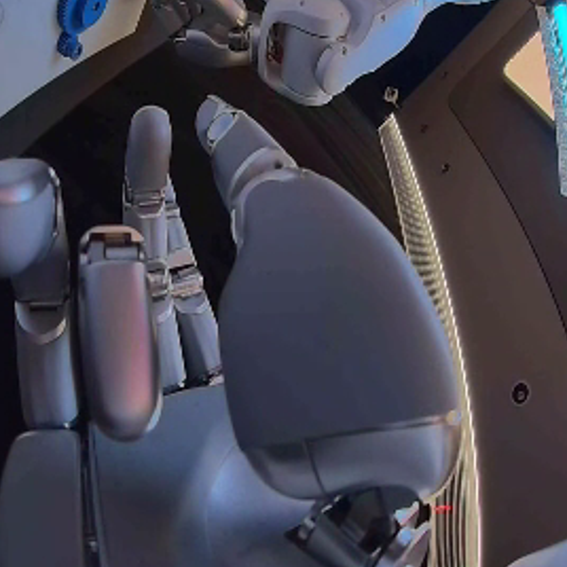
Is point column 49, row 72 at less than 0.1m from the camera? no
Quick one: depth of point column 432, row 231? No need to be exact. The depth is 1.8m.
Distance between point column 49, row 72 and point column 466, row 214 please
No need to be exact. I'd say 2.1m.
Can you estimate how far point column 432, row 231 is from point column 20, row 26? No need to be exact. About 2.1m.
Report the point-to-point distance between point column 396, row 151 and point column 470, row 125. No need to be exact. Somewhere around 0.7m.
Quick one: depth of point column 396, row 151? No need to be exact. 2.5m or so.
